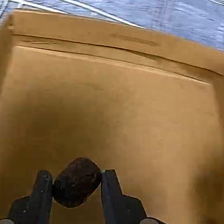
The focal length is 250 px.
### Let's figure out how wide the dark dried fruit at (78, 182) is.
About 1.8 cm

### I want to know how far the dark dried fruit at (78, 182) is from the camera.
About 11.6 cm

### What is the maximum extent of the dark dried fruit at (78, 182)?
About 2.7 cm

